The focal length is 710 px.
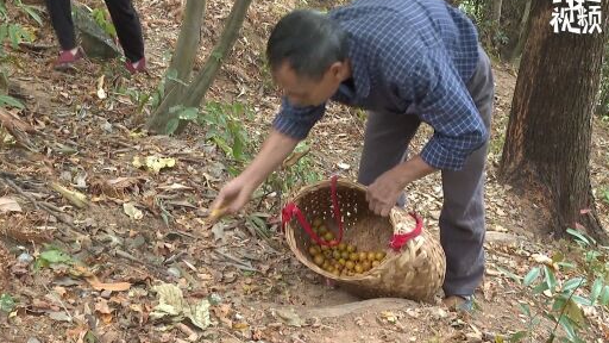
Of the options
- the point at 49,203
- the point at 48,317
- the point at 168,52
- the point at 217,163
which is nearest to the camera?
the point at 48,317

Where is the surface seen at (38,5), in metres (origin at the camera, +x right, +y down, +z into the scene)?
(-1.91, -1.19, 5.04)

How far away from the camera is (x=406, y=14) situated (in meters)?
2.54

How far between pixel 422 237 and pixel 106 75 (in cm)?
244

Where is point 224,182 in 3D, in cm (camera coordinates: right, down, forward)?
(-44, 6, 384)

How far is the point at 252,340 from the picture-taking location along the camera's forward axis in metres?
2.71

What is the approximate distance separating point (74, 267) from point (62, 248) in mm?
147

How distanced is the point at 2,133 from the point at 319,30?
1.90 m

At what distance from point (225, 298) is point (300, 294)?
0.43 metres

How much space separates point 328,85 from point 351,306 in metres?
1.14

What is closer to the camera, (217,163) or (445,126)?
(445,126)

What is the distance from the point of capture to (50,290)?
8.60ft

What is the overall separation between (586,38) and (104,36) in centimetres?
332

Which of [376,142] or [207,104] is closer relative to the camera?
[376,142]

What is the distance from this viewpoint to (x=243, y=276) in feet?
10.6

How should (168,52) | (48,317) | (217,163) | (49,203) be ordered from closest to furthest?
(48,317) → (49,203) → (217,163) → (168,52)

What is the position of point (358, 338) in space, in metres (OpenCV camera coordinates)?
(0.22, 0.67, 2.85)

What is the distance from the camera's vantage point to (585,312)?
4080 mm

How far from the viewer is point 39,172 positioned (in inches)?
130

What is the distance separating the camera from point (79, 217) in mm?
3123

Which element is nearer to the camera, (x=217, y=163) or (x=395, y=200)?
(x=395, y=200)

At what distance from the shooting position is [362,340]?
2844 millimetres

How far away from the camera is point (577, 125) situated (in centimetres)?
504
